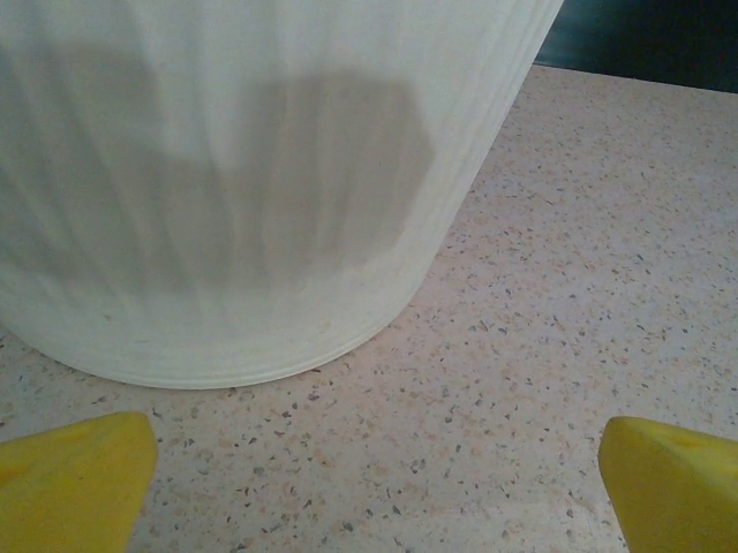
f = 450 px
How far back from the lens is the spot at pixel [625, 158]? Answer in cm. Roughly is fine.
34 cm
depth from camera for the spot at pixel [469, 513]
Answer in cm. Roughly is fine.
15 cm
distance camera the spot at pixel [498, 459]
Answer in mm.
167 mm
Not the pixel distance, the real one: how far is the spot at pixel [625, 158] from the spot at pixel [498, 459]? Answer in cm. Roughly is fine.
28 cm
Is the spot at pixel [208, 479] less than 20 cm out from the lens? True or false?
True
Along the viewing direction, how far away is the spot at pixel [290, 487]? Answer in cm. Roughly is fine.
15 cm
